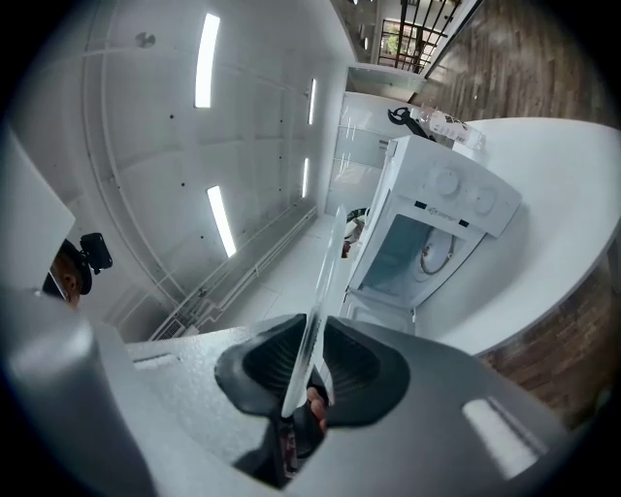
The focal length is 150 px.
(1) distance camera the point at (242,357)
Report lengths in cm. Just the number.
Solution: 4.9
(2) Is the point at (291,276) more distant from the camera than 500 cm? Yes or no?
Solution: No.
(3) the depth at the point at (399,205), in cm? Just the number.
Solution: 21.5
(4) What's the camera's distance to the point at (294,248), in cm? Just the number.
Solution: 389.1
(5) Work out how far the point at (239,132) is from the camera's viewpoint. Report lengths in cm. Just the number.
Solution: 202.6
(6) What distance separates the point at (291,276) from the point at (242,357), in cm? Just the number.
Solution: 327.6
